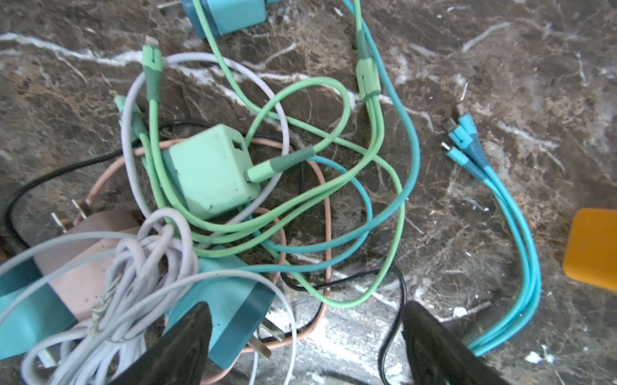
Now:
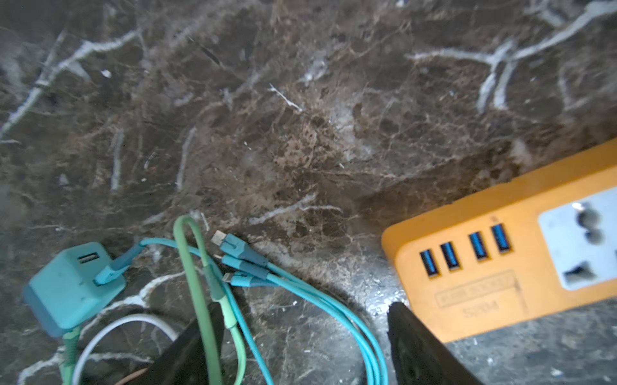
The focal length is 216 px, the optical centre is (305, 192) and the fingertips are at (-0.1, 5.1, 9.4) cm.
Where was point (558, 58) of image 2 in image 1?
out of view
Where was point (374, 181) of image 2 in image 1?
[596, 171]
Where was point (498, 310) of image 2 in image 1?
out of view
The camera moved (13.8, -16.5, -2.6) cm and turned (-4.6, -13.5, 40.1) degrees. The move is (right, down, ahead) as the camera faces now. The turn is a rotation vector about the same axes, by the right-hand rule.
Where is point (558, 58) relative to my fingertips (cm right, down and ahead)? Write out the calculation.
In image 1: out of view, so can't triangulate
Estimated depth ≈ 11.0 cm
Right of the camera ≈ 12.9 cm
Down from the camera ≈ -6.4 cm
Offset = (right, down, depth) − fingertips = (12.9, -6.4, 11.0) − (-0.1, 5.1, 9.4) = (13.0, -11.5, 1.6) cm
If I closed now, would that point be between the fingertips? no
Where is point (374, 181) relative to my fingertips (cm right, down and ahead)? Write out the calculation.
In image 1: (596, 171)
Lens distortion: small
Without the rotation = (596, 171) rotated by (4.6, 13.5, -40.1) degrees = (680, -167)
Shift in y = -167 − 181 = -348 px
Pixels from centre = -167 − 192 = -359 px
Depth = (focal length × move down − pixels from centre × move ahead) / shift = (216 × (-16.5) − (-359) × (-2.6)) / (-348) = (-3564 − 933.4) / (-348) = -4497.4 / (-348) = 12.9 cm
Right of the camera = (x − centre x) × depth / focal length = (374 − 305) × 12.9 / 216 = 4.1 cm
Down from the camera = (y − centre y) × depth / focal length = (181 − 192) × 12.9 / 216 = -0.7 cm
Offset = (right, down, depth) − fingertips = (4.1, -0.7, 12.9) − (-0.1, 5.1, 9.4) = (4.2, -5.8, 3.5) cm
If I closed now, would that point be between the fingertips? no
